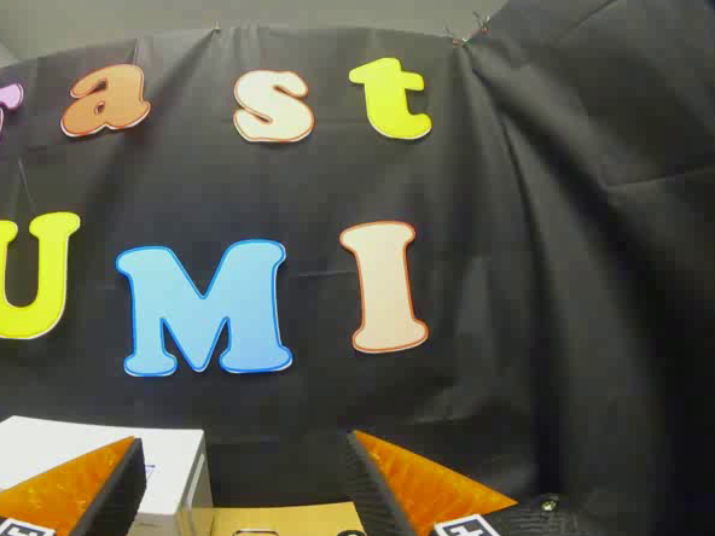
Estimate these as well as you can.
What depth would a depth sensor at the camera report for pixel (x=546, y=197)?
31.5 inches
Less than 10 inches from the camera: is that where pixel (x=4, y=382) is?
Nope
I want to know how far pixel (x=251, y=506) is from the camera.
26.6 inches
How far does pixel (x=192, y=260) lie from the point of view of this shot?
28.2 inches
what's the real distance pixel (x=4, y=382) to pixel (x=230, y=389)
20.6 inches
